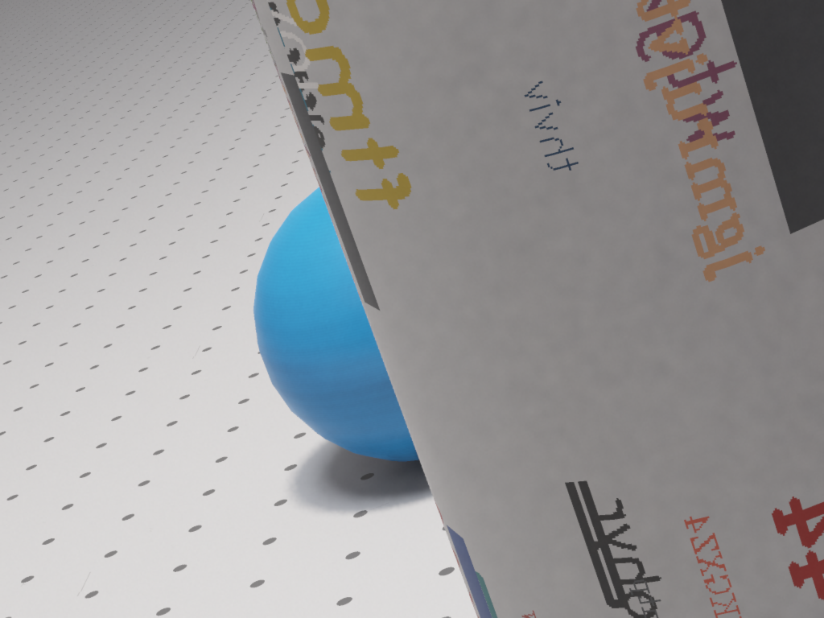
From where the camera is, is the surface at (x=694, y=203) the more distant one compared to the surface at (x=302, y=389)? True or false? -> False.
Would the surface at (x=420, y=482) be more than 30 inches from the camera in this shot? True or false? -> False.
Is the distance from the camera to the surface at (x=30, y=10) greater than the distance to the surface at (x=360, y=420)? True or false? -> True.
How far away from the viewer does the surface at (x=356, y=302) sit (inches)? -> 15.4
depth of the surface at (x=146, y=39)
Report lengths in inches. -> 61.0
How far apart are the surface at (x=360, y=420) and the surface at (x=420, y=482) in real space, point to point (inches)? -> 1.0
